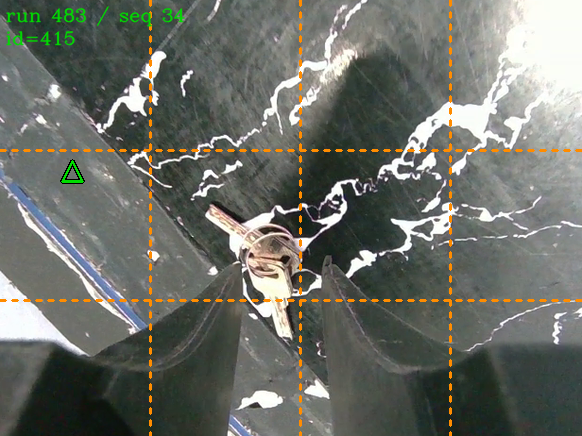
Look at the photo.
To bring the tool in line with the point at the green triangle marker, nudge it left.
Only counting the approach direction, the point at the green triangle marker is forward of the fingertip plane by 49 millimetres.
